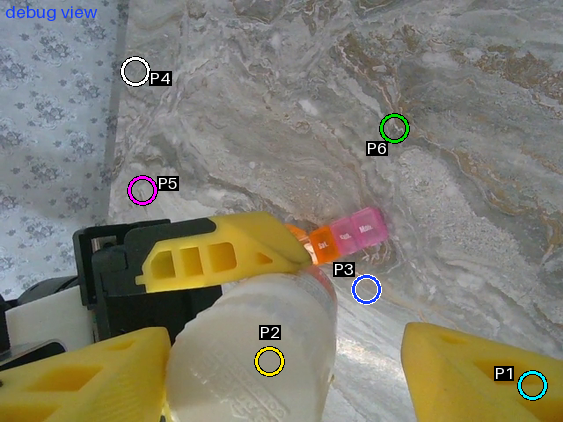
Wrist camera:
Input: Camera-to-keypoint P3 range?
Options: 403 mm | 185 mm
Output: 403 mm
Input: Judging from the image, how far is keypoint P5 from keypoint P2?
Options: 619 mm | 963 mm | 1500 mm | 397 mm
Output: 619 mm
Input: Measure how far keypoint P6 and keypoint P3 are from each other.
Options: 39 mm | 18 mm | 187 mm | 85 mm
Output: 187 mm
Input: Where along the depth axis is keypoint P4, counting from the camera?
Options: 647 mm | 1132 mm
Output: 647 mm
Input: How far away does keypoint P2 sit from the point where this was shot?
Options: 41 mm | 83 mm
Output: 83 mm
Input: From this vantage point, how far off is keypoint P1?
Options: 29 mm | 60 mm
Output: 60 mm
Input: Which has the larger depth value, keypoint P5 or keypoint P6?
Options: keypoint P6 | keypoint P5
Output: keypoint P5
